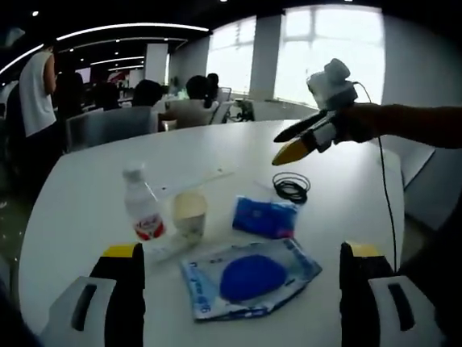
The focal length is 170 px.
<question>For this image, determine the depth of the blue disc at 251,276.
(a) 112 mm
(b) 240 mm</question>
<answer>(b) 240 mm</answer>
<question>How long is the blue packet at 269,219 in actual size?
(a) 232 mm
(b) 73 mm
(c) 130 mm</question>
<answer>(c) 130 mm</answer>
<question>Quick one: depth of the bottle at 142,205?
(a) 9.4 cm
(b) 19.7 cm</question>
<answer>(b) 19.7 cm</answer>
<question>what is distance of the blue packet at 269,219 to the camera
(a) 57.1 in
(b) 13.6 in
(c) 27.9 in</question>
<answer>(b) 13.6 in</answer>
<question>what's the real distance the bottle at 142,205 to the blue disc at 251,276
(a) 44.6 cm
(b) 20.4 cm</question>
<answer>(b) 20.4 cm</answer>
